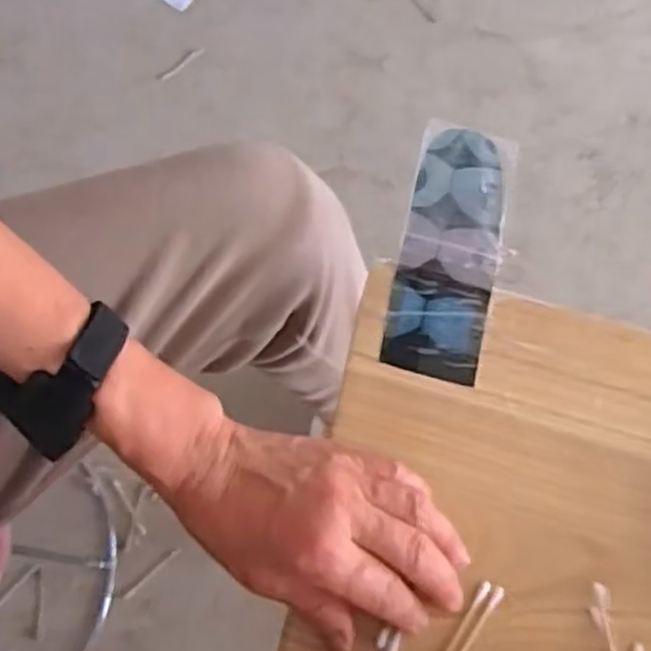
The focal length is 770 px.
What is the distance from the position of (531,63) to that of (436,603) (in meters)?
0.959

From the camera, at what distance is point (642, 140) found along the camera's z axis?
45.53 inches

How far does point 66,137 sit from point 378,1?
52.8 cm

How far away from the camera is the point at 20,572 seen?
88.4cm

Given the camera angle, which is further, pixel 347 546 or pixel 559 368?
pixel 559 368

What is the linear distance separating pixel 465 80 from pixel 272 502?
918 mm

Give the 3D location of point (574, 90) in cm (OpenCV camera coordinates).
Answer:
(38.1, -36.1, 115.6)

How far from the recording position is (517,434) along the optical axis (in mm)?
481

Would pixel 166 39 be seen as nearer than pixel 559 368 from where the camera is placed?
No

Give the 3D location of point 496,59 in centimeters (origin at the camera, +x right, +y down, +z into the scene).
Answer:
(26.7, -41.8, 117.0)

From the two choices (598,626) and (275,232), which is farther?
(275,232)

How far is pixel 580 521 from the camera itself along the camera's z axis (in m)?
0.468

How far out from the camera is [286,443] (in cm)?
43.0

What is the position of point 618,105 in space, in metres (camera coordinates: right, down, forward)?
(0.446, -0.338, 1.160)

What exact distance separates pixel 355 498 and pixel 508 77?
3.031 feet

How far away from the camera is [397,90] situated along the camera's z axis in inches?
44.68

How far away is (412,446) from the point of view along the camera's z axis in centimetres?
47.0

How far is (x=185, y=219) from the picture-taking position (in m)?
0.480

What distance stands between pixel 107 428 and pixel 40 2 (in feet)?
3.163

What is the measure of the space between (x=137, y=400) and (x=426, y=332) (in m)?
0.191

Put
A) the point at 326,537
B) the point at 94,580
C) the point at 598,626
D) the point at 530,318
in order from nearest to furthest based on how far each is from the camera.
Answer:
the point at 326,537 < the point at 598,626 < the point at 530,318 < the point at 94,580

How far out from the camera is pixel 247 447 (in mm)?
420

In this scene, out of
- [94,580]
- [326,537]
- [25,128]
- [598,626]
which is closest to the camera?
[326,537]
